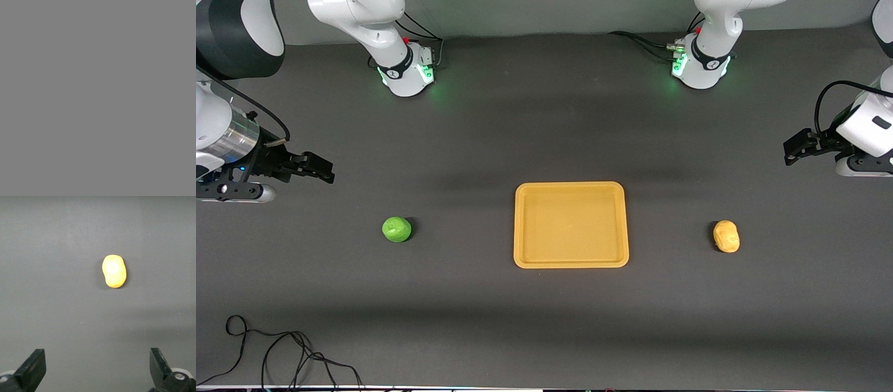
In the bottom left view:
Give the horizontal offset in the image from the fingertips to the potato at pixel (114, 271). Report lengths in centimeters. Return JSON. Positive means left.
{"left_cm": -2.4}
